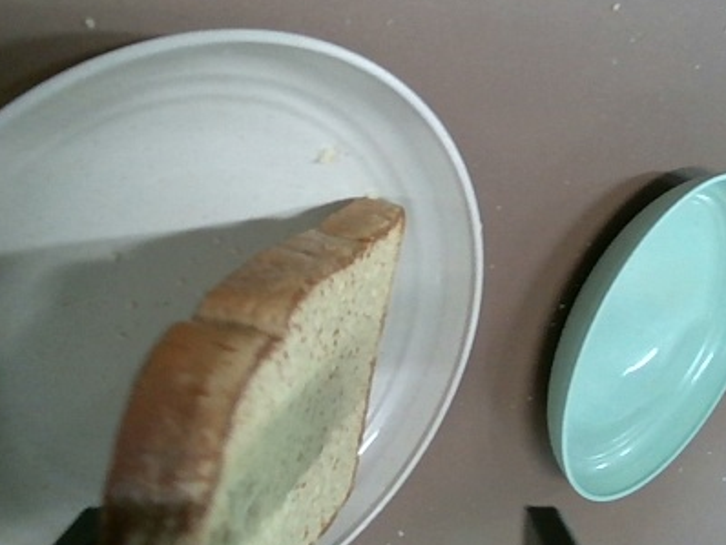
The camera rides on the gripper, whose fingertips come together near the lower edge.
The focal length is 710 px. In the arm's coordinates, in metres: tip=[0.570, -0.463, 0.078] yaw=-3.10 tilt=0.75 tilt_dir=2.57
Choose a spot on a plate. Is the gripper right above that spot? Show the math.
Plate: pixel (53, 230)
Where the gripper would land: (297, 493)
Error right in the picture ≈ -0.028 m
Error up in the picture ≈ 0.056 m
Picture right, in the arm's axes = (cos(yaw), sin(yaw)) = (cos(-3.10), sin(-3.10)) = (-0.999, -0.042)
Picture up, in the arm's axes = (-sin(yaw), cos(yaw)) = (0.042, -0.999)
Move = error right · picture right + error up · picture up = -0.028 · (-0.999, -0.042) + 0.056 · (0.042, -0.999) = (0.030, -0.055) m
Target = tip + move = (0.570, -0.463) + (0.030, -0.055) = (0.600, -0.518) m
Distance to move = √(0.030² + (-0.055)²) = 0.063 m
Lined up (within 0.02 m)? 0.063 ≥ 0.02, so no
